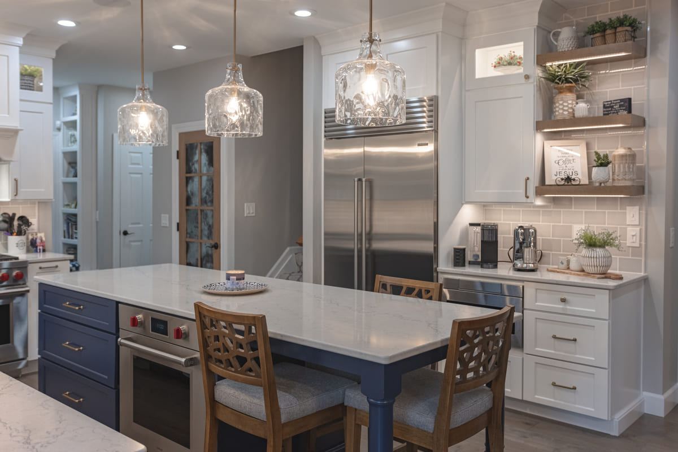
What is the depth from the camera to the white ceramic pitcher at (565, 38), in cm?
390.2
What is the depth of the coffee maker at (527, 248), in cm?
398.0
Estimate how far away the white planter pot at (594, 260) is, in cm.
362.7
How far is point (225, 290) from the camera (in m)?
2.898
